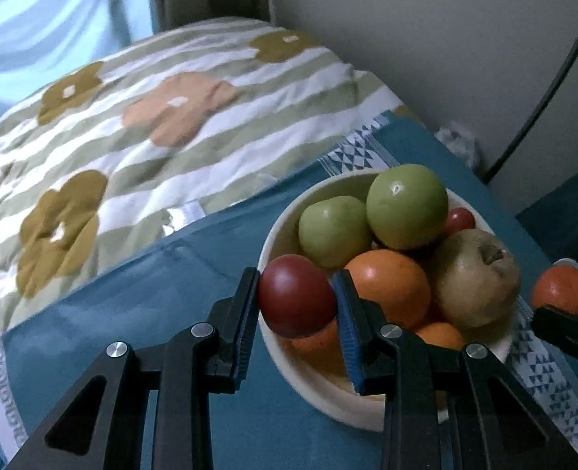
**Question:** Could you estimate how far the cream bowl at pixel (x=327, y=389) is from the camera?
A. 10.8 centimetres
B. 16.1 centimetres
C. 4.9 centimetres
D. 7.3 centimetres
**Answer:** B

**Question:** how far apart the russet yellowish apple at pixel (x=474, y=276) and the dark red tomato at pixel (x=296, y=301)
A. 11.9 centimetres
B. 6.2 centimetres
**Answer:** A

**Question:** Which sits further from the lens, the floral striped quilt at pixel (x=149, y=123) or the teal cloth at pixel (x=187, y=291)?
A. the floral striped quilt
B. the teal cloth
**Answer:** A

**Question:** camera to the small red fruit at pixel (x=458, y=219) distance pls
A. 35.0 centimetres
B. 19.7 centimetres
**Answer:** B

